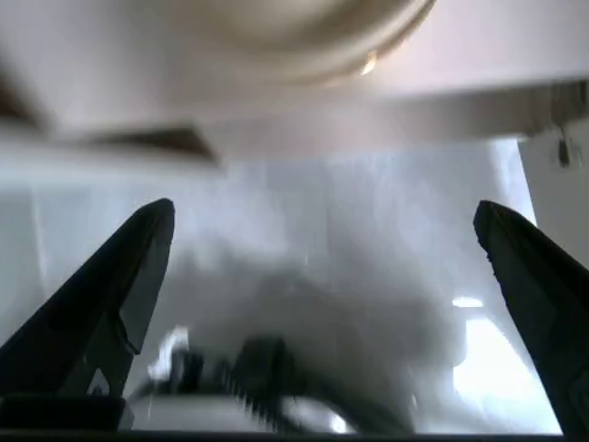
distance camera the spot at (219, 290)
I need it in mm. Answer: 763
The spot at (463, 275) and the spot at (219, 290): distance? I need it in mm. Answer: 439
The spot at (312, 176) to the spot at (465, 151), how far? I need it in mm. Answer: 252
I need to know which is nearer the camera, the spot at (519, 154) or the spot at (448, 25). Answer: spot at (448, 25)
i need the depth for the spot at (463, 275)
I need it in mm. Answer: 667
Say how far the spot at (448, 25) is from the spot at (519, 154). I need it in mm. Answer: 434
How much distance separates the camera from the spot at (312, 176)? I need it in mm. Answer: 690
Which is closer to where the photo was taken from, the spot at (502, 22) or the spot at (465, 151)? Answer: spot at (502, 22)
